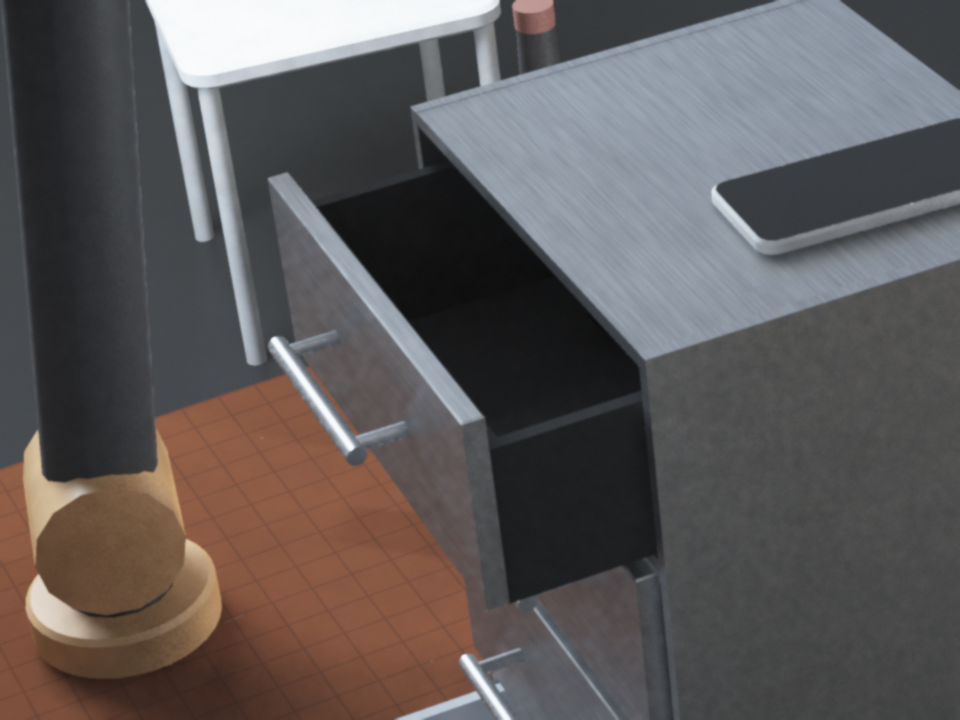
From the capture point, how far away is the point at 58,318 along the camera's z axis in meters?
1.906

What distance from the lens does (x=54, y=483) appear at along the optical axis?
1.980 meters

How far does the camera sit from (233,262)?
400.9cm

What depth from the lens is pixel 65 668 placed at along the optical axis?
6.655 ft

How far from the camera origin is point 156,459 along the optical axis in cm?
200.6

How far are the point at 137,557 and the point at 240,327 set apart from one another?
221.3cm

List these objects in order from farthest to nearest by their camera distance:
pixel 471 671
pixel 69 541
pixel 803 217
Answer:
pixel 69 541 > pixel 471 671 > pixel 803 217

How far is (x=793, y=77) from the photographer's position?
1.597 metres

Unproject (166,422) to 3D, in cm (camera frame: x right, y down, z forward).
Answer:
(-24.5, 4.9, 229.5)

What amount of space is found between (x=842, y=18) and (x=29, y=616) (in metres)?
0.747

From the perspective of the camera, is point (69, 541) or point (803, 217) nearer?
point (803, 217)

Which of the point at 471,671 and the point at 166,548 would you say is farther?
the point at 166,548

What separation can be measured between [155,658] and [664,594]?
655 mm

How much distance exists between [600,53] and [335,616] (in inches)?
22.28

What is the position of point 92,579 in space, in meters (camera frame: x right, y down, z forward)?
(-0.262, 0.148, 1.986)

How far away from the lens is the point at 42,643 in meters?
2.035

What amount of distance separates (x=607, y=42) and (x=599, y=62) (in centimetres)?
321.1

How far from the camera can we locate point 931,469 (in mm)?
1472

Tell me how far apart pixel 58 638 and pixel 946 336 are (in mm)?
804

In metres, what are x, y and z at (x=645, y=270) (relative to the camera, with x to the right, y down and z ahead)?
(0.081, -0.044, 1.441)

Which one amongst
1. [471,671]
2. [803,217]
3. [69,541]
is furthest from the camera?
[69,541]

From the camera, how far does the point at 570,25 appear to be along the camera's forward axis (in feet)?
16.060
